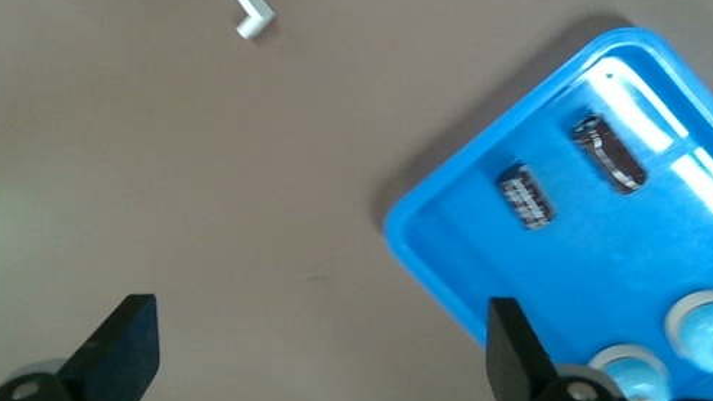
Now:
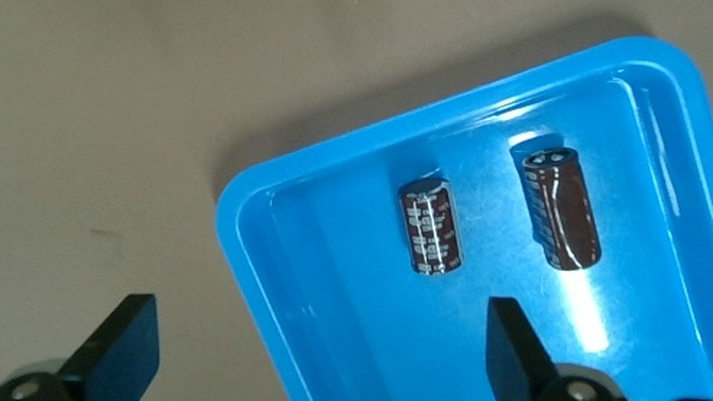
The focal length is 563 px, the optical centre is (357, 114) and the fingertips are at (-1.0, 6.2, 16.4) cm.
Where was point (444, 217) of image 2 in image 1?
[532, 189]
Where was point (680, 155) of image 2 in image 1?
[674, 96]
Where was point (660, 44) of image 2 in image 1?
[628, 31]
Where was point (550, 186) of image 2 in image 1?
[593, 143]
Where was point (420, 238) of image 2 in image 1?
[521, 207]
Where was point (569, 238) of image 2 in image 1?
[621, 171]
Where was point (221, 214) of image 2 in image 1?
[389, 240]
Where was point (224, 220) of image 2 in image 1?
[393, 243]
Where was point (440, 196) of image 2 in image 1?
[523, 176]
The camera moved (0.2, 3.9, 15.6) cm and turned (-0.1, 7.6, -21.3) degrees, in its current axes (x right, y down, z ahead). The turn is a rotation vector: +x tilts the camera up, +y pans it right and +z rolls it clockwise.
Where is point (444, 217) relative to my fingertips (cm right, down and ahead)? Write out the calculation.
Match in image 1: (532, 189)
Lens distortion: small
Corrected for the turn = (532, 189) rotated by (0.1, -7.6, 21.3) degrees = (417, 229)
Shift in x = 417 − 444 = -27 px
Pixels from centre = 417 − 357 = 60 px
Depth = (focal length × move right − pixels from centre × move ahead) ÷ shift = (563 × 0.2 − 60 × 15.6) ÷ (-27) = (112.6 − 936) ÷ (-27) = -823.4 ÷ (-27) = 30.5 cm
Right of the camera = (x − centre x) × depth ÷ focal length = (444 − 357) × 30.5 ÷ 563 = 4.7 cm
Down from the camera = (y − centre y) × depth ÷ focal length = (217 − 114) × 30.5 ÷ 563 = 5.6 cm
Offset = (right, down, depth) − fingertips = (4.7, 5.6, 30.5) − (-1.0, 6.2, 16.4) = (5.7, -0.6, 14.1) cm
Would closing now pinch that exact spot? no
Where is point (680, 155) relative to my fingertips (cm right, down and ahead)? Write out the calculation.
Match in image 1: (674, 96)
Lens distortion: small
Corrected for the turn = (674, 96) rotated by (0.1, -7.6, 21.3) degrees = (570, 192)
Shift in x = 570 − 680 = -110 px
Pixels from centre = 570 − 357 = 213 px
Depth = (focal length × move right − pixels from centre × move ahead) ÷ shift = (563 × 0.2 − 213 × 15.6) ÷ (-110) = (112.6 − 3322.8) ÷ (-110) = -3210.2 ÷ (-110) = 29.2 cm
Right of the camera = (x − centre x) × depth ÷ focal length = (680 − 357) × 29.2 ÷ 563 = 16.8 cm
Down from the camera = (y − centre y) × depth ÷ focal length = (155 − 114) × 29.2 ÷ 563 = 2.1 cm
Offset = (right, down, depth) − fingertips = (16.8, 2.1, 29.2) − (-1.0, 6.2, 16.4) = (17.8, -4.1, 12.8) cm
Would closing now pinch that exact spot? no
